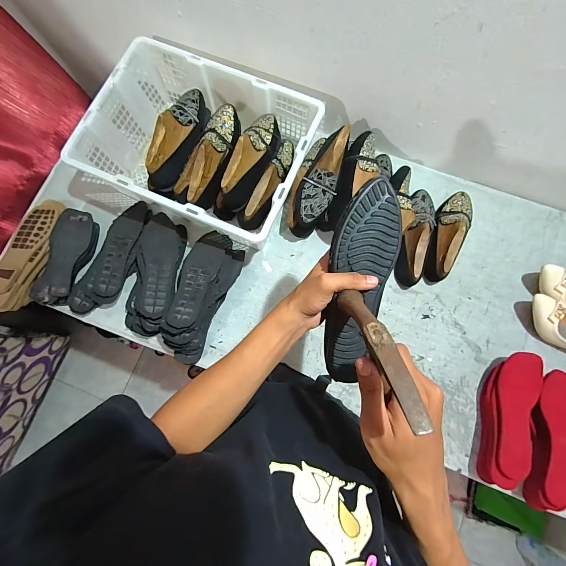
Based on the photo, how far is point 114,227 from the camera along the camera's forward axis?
719 millimetres

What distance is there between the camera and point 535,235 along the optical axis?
2.386ft

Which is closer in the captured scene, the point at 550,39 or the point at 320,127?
the point at 550,39

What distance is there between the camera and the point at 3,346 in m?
0.93

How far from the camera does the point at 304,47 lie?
1.921ft

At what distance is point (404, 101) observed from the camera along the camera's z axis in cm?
62.5

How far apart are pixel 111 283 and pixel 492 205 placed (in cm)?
94.7

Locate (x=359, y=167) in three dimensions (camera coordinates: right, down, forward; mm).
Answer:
(169, -256, 654)

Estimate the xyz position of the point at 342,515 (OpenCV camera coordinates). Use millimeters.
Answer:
(51, 199, 252)

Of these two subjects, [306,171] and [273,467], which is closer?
[273,467]

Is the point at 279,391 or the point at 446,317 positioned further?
the point at 446,317

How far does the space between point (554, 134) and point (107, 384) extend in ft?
5.69

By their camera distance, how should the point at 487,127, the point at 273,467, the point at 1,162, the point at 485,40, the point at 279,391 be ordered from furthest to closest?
the point at 1,162 > the point at 487,127 > the point at 485,40 > the point at 279,391 > the point at 273,467

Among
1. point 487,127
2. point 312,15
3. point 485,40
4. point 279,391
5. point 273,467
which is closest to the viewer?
point 273,467

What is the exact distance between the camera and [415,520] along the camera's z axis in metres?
0.26

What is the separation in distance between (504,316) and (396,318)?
0.25 metres

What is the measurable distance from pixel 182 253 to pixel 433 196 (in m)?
0.64

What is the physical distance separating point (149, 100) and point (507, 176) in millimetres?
904

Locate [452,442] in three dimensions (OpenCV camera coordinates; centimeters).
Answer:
(36.7, 34.5, 63.8)

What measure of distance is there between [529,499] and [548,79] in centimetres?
77.3

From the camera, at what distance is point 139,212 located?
739 millimetres

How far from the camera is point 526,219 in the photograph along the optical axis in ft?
2.41

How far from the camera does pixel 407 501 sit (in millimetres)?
262
